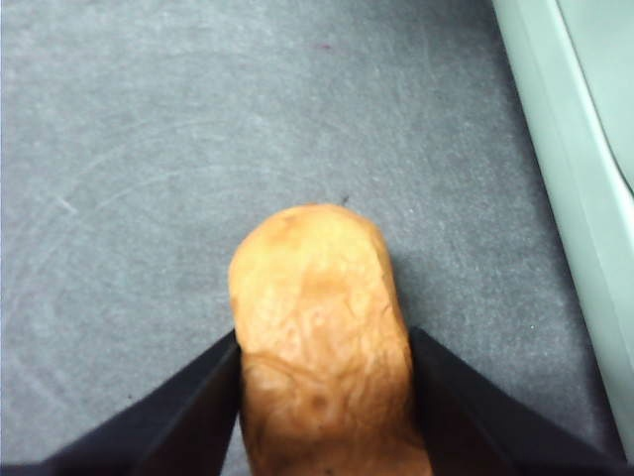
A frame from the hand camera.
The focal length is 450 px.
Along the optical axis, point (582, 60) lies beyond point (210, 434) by 3.5 centimetres.
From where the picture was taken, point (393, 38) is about 19.4 centimetres away.
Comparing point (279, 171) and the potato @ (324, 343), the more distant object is point (279, 171).
